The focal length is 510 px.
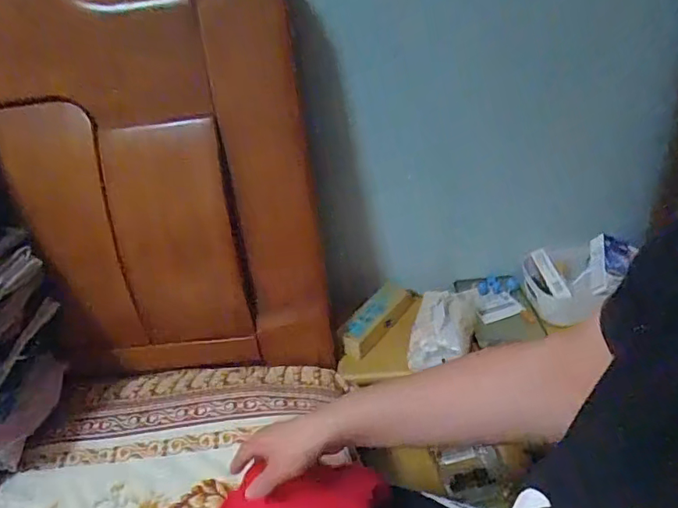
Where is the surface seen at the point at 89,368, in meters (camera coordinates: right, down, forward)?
(-0.399, 0.184, 0.791)

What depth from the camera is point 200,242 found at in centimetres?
76.2

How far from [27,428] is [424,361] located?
59.4 cm

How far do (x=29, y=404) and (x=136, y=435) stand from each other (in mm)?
166

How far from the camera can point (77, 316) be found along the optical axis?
0.774 metres

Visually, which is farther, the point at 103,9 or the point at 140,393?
the point at 140,393

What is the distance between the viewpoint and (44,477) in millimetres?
674

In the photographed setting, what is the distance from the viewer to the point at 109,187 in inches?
27.76

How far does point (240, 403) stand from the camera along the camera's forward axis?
2.398ft

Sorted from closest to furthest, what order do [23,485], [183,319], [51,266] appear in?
[23,485], [51,266], [183,319]

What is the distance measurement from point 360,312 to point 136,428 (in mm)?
408

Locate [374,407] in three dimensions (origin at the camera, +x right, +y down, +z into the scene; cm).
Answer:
(3.2, 13.8, 45.9)

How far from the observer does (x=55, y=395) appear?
750 mm

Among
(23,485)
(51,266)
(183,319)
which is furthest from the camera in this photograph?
(183,319)

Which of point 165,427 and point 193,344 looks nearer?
point 165,427

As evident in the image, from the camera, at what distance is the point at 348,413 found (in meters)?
0.460

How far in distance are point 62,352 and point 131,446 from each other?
0.633ft

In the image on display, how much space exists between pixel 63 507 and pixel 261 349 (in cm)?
35.6

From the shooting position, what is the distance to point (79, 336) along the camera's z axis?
779mm

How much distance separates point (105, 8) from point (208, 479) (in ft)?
2.121

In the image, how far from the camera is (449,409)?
43.9 centimetres

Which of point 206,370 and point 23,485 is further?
point 206,370

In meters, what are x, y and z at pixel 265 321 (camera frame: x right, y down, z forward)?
(-0.123, 0.113, 0.842)
